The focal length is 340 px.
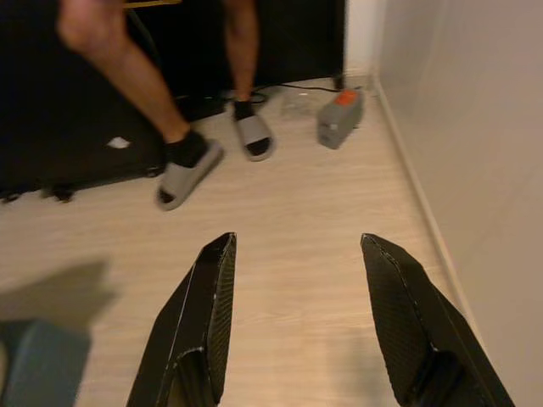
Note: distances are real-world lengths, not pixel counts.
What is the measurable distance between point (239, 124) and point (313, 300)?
605 millimetres

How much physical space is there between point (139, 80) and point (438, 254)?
0.81 metres

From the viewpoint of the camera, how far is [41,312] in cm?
90.9

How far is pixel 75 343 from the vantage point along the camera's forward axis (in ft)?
2.62

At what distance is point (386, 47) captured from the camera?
3.351 ft

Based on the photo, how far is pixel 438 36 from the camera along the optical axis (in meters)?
0.69

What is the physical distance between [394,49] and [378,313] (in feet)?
3.30

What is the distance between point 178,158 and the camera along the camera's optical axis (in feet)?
3.30

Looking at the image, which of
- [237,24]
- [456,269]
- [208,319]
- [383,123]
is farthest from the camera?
[383,123]

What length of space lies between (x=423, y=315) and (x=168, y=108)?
0.91m

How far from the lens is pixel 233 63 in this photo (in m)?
1.01

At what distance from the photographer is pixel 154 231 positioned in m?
1.00

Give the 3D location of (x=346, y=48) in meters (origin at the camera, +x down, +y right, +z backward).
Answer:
(-0.493, 0.242, -1.129)

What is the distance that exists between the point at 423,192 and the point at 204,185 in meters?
0.62

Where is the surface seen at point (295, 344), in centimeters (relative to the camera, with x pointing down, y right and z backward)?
(31.3, 5.2, -76.6)

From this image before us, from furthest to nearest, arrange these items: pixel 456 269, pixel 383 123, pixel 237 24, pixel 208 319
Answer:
pixel 383 123 > pixel 237 24 > pixel 456 269 > pixel 208 319

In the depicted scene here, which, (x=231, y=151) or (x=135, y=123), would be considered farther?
(x=231, y=151)

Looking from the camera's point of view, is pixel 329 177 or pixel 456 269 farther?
pixel 329 177

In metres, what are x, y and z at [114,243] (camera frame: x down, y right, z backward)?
(0.120, -0.445, -0.990)

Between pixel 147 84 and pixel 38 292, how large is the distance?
62.6 cm

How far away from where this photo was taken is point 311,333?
0.78 metres

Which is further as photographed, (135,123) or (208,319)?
(135,123)

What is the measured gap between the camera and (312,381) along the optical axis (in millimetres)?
720
